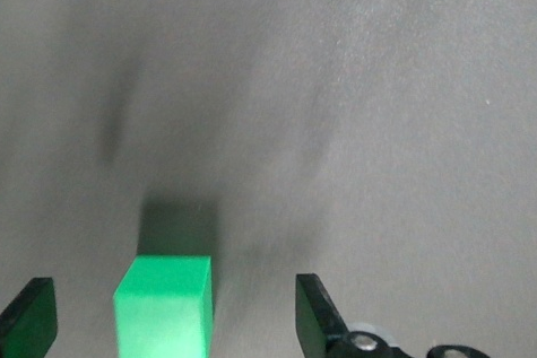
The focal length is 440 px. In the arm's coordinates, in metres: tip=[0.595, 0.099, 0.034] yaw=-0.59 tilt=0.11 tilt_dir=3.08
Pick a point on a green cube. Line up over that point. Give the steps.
Green cube: pixel (164, 331)
Where the gripper would land: (179, 299)
Gap right in the picture ≈ -0.006 m
Gap up in the picture ≈ -0.012 m
Picture right, in the arm's axes = (cos(yaw), sin(yaw)) = (cos(-0.59), sin(-0.59)) = (0.831, -0.556)
Picture up, in the arm's axes = (-sin(yaw), cos(yaw)) = (0.556, 0.831)
Move = gap right * picture right + gap up * picture up = -0.006 * (0.831, -0.556) + (-0.012) * (0.556, 0.831) = (-0.012, -0.007) m
Target = tip + move = (0.595, 0.099) + (-0.012, -0.007) = (0.583, 0.092) m
Length of the move = sqrt((-0.012)^2 + (-0.007)^2) = 0.014 m
Lined up before moving (within 0.02 m)? 0.014 < 0.02, so yes
